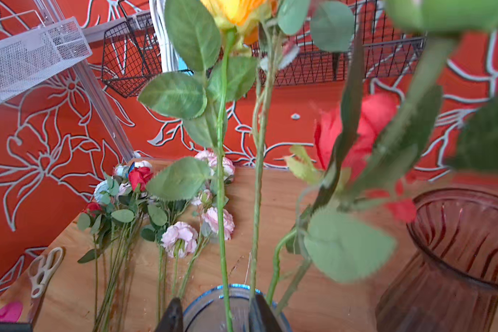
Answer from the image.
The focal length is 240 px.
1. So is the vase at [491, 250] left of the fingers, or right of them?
Right
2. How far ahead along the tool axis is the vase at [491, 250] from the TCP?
About 0.113 m
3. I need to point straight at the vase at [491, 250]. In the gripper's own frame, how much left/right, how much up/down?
0.255 m to the right / 0.077 m down
